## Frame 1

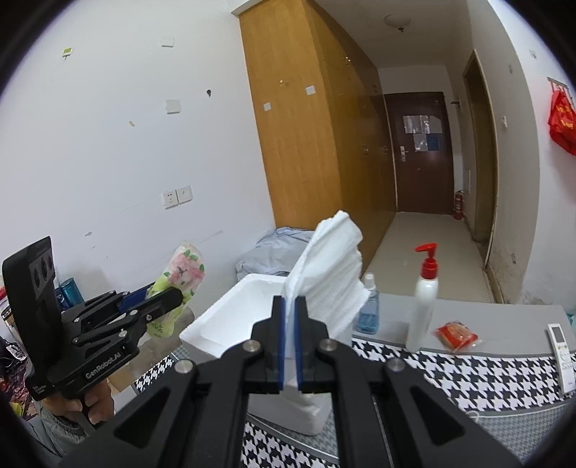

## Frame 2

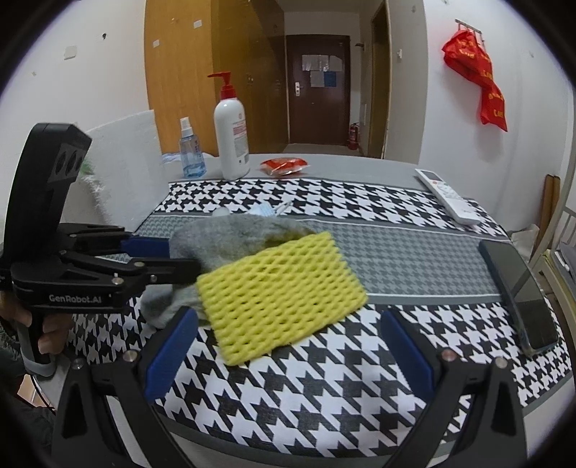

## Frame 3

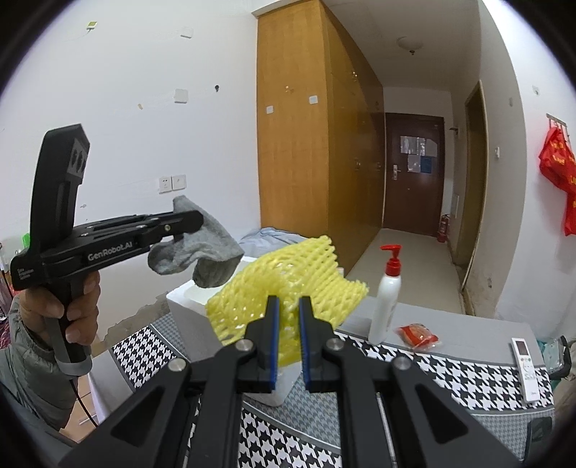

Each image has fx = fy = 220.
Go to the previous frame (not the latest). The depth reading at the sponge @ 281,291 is 5.9 inches.
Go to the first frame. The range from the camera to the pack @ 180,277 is 6.8 inches.
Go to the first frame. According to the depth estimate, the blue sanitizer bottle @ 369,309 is 15.0 inches from the camera.
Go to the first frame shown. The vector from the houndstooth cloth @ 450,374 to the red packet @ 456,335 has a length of 3.1 inches.
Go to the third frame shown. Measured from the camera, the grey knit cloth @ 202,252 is 7.3 inches away.
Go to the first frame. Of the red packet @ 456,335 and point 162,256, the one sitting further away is point 162,256.
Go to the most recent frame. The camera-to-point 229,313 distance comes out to 5.0 inches.
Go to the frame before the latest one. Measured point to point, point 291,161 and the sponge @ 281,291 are 10.9 inches apart.
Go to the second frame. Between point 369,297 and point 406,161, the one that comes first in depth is point 369,297.
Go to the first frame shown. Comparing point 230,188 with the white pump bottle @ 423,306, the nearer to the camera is the white pump bottle @ 423,306.
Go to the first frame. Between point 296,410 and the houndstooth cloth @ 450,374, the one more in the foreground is point 296,410.
